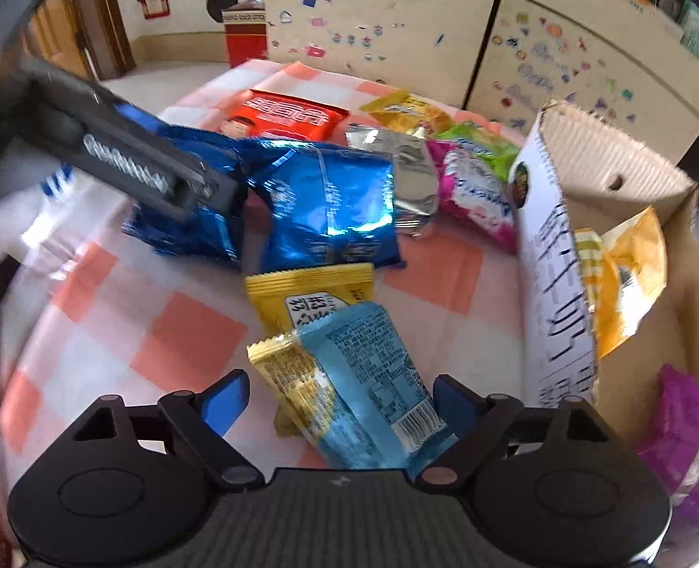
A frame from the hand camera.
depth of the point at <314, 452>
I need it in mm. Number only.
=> 149
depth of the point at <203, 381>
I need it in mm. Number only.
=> 161
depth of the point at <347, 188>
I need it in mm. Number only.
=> 164
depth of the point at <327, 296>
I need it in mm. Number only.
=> 171
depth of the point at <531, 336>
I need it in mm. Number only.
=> 172
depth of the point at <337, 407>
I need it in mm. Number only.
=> 123
